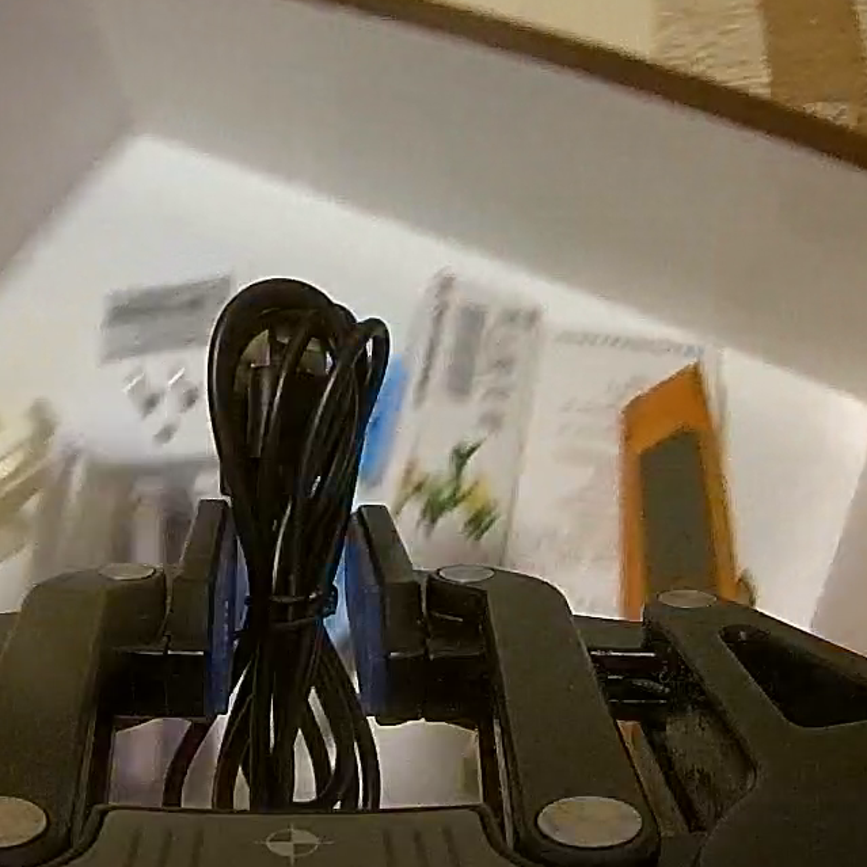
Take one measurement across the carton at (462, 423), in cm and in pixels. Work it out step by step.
Actual size: about 4.1 cm
Opposite edges: (395, 412), (527, 435)
Apparent size = sqrt((527 - 395)^2 + (435 - 412)^2) = 134 px
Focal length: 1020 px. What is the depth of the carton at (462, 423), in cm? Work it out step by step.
Distance from the camera = focal length * actual size / apparent size = 1020 * 4.1 / 134 = 31.2 cm
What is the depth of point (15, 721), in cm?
6.9
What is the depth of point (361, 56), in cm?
32.7
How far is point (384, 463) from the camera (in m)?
0.29
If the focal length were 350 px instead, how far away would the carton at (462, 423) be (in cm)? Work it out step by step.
Distance from the camera = focal length * actual size / apparent size = 350 * 4.1 / 134 = 10.7 cm
